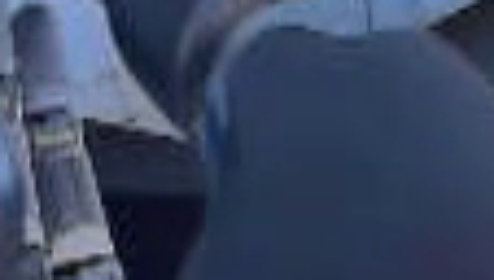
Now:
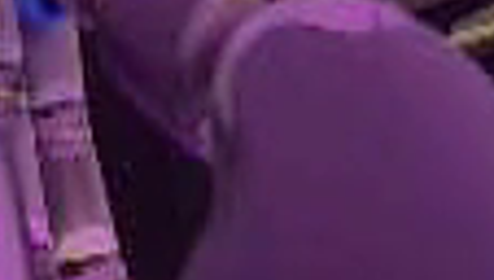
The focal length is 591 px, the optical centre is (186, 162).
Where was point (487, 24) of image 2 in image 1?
hidden
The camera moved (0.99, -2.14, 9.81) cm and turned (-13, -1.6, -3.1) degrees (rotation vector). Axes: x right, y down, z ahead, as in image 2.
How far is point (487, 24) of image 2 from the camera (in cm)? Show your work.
In image 1: hidden, so can't triangulate
Depth by eye ≈ 144.9 cm
